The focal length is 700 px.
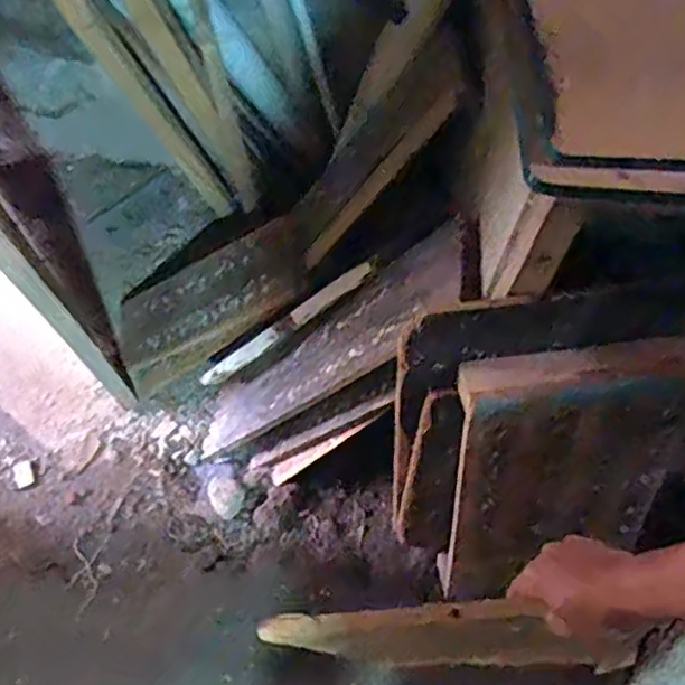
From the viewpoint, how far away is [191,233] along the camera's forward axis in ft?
5.45

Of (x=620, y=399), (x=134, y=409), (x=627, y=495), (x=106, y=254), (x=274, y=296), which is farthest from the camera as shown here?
(x=106, y=254)

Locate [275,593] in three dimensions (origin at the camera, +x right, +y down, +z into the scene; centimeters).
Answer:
(-12.1, 45.8, 127.7)

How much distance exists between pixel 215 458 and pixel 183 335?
0.866ft

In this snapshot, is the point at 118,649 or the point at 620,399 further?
the point at 118,649

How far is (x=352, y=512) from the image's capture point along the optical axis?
1.32 m

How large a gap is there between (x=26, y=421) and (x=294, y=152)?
0.84 m

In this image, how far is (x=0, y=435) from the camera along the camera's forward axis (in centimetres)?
151.9

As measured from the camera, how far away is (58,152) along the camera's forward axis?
175.9 centimetres

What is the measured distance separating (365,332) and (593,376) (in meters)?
0.35

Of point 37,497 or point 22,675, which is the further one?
point 37,497

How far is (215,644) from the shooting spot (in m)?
1.25

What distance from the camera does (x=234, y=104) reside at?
144.2 centimetres

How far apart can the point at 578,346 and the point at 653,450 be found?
0.735 feet

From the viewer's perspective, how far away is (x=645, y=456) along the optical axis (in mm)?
1032

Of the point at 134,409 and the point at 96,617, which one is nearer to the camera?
the point at 96,617

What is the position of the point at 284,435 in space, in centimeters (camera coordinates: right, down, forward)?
(-11.0, 17.8, 133.8)

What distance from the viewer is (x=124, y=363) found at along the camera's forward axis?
1.54 meters

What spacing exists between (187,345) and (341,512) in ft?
1.54

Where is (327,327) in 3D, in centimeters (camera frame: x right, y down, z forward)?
(-2.7, -2.7, 124.1)

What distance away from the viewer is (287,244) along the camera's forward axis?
4.277ft

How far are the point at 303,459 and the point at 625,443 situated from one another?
0.58 m

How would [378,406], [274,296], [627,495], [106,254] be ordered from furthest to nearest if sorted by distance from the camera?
1. [106,254]
2. [274,296]
3. [378,406]
4. [627,495]
